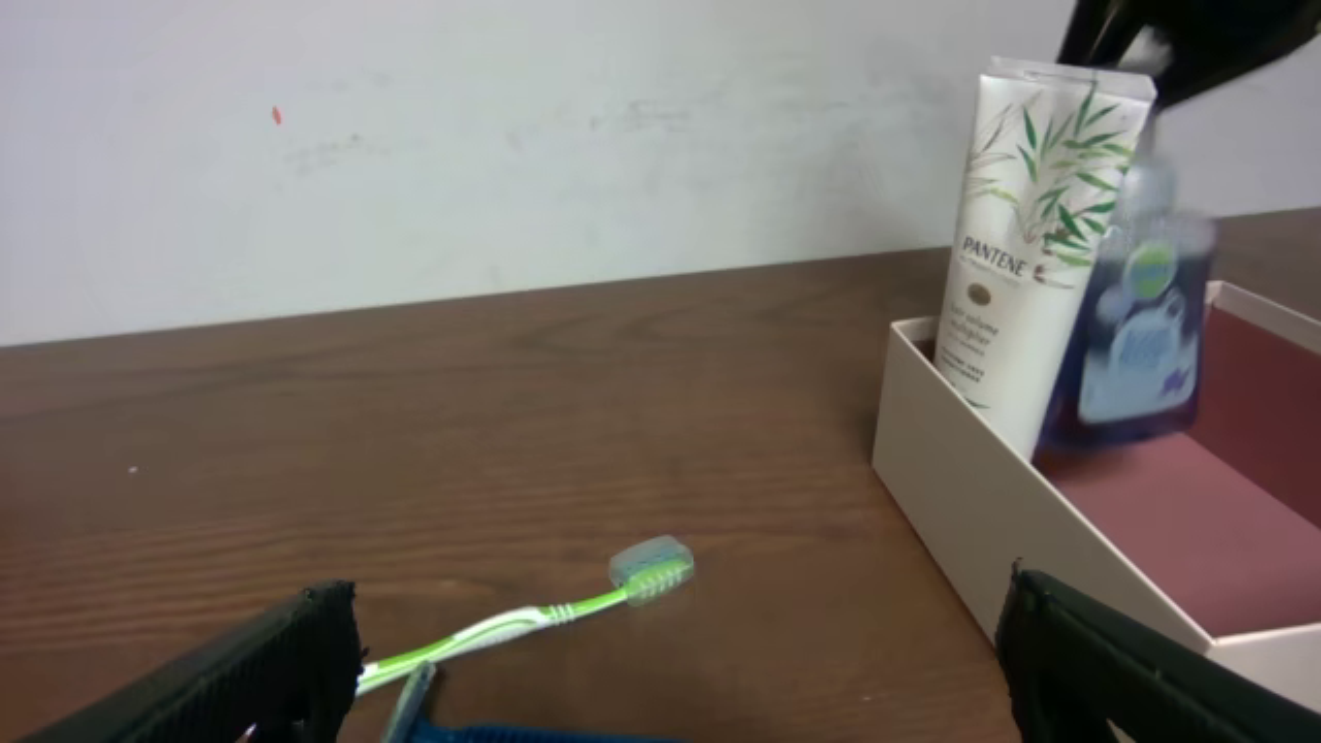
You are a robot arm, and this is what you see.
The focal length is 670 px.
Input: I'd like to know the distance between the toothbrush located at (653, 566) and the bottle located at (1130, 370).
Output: 23.0cm
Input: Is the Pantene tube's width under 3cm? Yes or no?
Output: no
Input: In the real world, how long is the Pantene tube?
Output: 13.2cm
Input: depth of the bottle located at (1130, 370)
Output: 29.1cm
